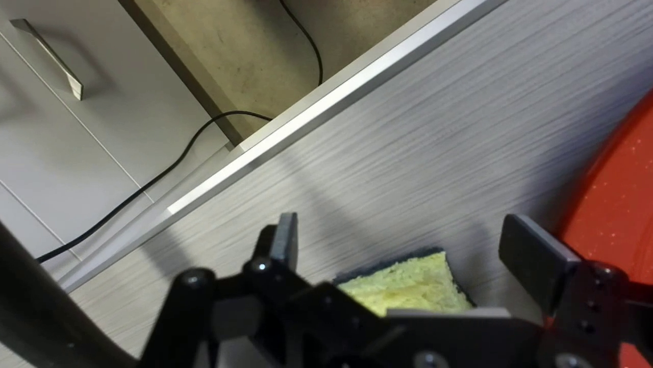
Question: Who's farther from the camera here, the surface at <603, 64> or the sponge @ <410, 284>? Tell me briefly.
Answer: The sponge @ <410, 284>, I'd say.

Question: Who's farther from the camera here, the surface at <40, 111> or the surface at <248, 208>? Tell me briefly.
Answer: The surface at <40, 111>, I'd say.

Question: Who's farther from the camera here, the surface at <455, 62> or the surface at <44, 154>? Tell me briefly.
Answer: The surface at <44, 154>, I'd say.

